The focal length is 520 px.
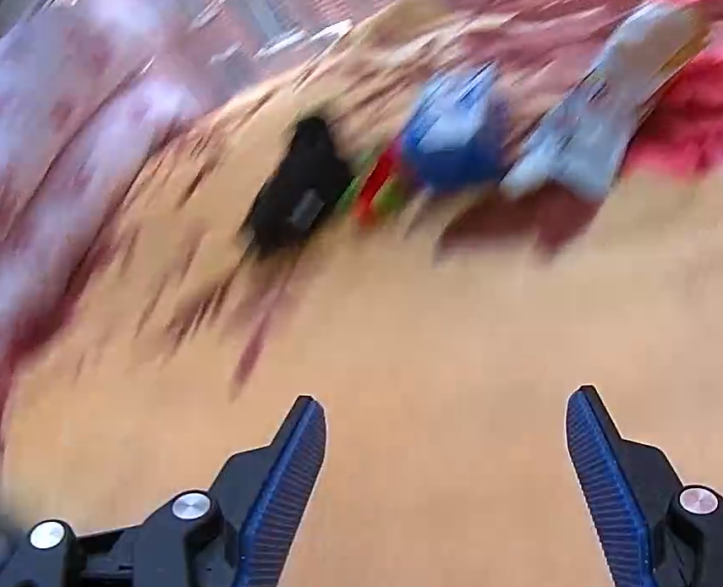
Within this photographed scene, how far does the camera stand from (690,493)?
0.221 feet

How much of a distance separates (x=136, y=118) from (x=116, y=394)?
1.743 feet

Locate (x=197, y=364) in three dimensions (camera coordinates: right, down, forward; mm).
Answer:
(-111, 48, 335)

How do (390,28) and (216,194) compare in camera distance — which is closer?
(216,194)

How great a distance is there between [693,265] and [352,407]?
17.2 centimetres

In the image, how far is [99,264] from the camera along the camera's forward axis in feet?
1.97

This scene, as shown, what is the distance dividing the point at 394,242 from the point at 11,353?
1.665 feet

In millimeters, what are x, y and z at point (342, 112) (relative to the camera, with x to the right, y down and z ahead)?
(-23, -182, 507)

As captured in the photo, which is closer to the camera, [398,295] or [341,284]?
[398,295]

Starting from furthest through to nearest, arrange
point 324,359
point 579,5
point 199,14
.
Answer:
1. point 199,14
2. point 579,5
3. point 324,359

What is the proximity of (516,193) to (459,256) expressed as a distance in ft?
0.18

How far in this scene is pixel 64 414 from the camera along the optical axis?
0.37 meters

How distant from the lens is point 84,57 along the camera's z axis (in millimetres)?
641

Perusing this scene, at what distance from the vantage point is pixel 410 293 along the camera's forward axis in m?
0.30

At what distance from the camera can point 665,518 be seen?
2.62 inches

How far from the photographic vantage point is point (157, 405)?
321 mm

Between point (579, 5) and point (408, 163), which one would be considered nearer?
point (408, 163)

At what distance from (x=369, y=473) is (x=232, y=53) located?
0.92 meters

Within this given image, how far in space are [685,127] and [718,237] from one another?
0.10m

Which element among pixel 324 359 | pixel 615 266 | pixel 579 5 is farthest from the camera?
pixel 579 5

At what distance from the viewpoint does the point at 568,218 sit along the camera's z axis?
272 millimetres

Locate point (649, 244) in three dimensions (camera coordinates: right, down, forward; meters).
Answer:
(0.140, -0.024, 0.226)

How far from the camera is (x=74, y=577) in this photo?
0.06m
